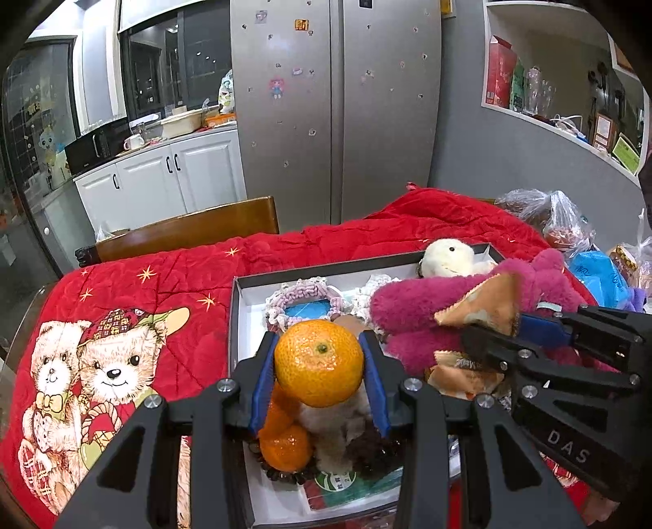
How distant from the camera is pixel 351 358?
9.5 cm

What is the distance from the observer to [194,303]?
0.250 meters

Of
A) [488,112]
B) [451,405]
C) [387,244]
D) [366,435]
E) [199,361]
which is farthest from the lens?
[488,112]

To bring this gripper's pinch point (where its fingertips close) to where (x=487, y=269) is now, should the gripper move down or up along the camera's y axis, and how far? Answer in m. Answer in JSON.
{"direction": "up", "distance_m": 0.038}

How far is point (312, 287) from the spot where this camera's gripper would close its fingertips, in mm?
105

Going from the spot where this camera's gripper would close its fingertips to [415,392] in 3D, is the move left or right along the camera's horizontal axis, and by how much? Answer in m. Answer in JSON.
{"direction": "right", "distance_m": 0.032}

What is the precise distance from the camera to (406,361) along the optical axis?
0.163 m

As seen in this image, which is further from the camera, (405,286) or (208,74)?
(208,74)

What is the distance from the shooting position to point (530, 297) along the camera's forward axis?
128 mm

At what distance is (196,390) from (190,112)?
1574mm

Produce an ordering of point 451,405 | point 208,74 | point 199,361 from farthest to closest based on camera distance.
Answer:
point 208,74, point 199,361, point 451,405

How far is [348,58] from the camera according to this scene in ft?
2.314

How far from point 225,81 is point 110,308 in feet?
4.786

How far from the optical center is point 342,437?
0.129m

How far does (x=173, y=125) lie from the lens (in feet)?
3.680

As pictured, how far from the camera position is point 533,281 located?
13.1 centimetres

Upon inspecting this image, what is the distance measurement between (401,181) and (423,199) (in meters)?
0.840

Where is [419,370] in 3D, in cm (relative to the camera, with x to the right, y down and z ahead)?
(7.1, 7.0, 15.9)

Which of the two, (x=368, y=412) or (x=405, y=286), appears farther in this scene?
(x=405, y=286)

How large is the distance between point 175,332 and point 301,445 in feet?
0.575

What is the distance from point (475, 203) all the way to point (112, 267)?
635 mm

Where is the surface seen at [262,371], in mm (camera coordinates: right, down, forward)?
(-22, 38, 89)

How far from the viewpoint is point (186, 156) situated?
1.198 m

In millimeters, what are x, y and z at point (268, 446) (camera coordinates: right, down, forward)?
(-30, 102, 118)

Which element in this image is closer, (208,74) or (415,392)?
(415,392)

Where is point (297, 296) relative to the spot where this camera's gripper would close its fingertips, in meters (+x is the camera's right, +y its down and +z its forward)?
(-0.020, -0.013, 0.102)

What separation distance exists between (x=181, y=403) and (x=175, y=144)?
5.061 feet
